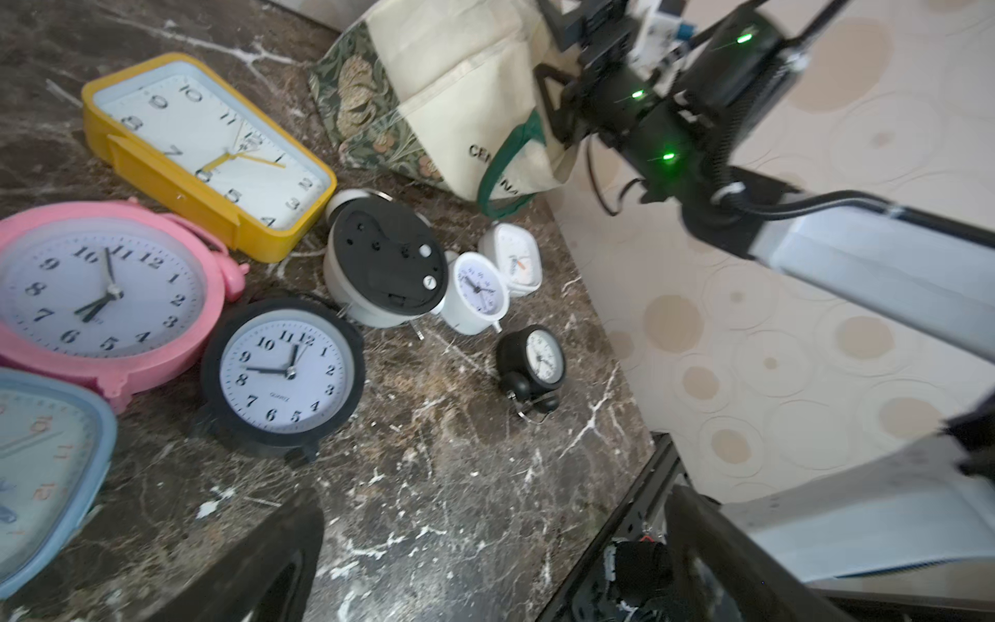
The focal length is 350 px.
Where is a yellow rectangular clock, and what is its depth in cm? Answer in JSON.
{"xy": [210, 157], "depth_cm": 27.5}
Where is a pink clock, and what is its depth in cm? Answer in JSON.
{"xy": [103, 294], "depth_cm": 20.7}
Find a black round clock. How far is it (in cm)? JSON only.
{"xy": [282, 370], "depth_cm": 25.3}
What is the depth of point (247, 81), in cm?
35.7
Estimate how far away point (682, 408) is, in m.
0.660
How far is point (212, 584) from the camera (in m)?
0.063
